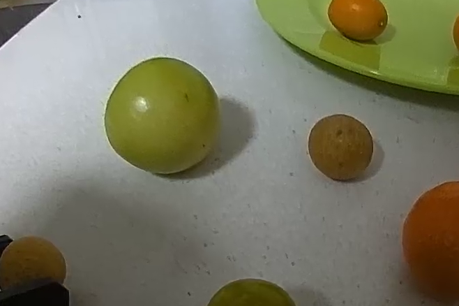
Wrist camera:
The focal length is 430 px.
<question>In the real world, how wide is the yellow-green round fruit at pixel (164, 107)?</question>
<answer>approx. 48 mm</answer>
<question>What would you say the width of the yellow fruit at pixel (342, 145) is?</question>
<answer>approx. 27 mm</answer>
